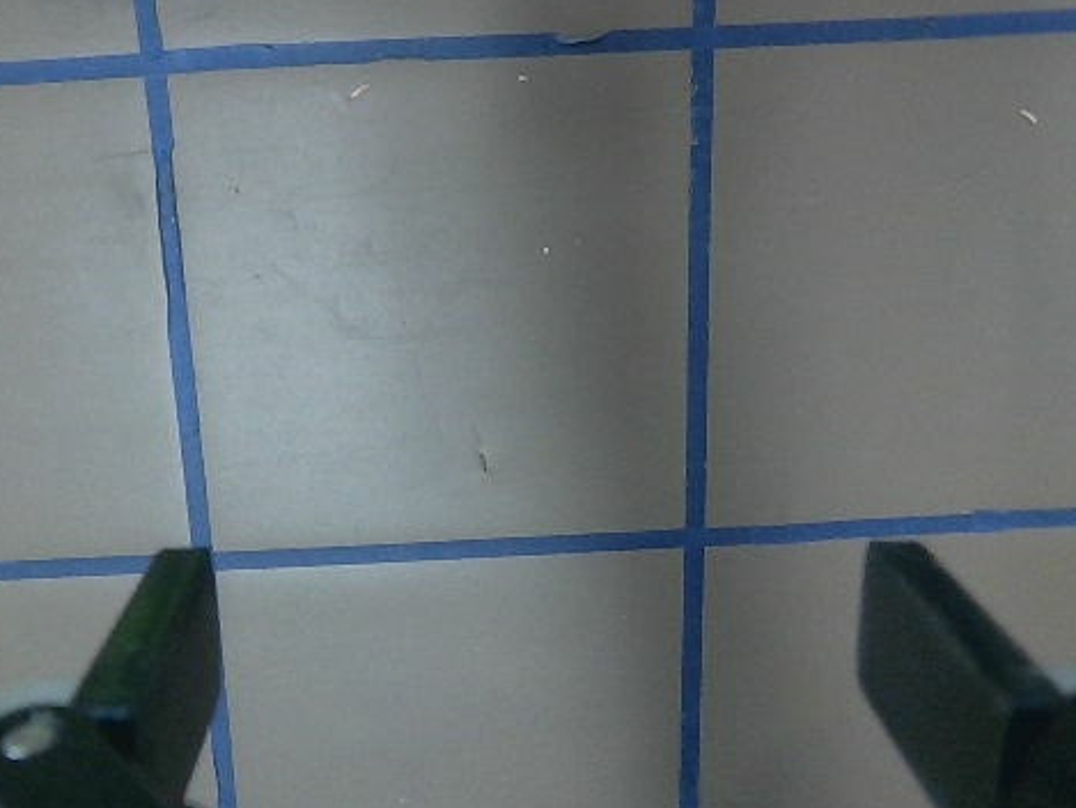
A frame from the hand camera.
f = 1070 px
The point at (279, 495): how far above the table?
0 mm
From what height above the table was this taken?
480 mm
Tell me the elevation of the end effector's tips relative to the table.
335 mm
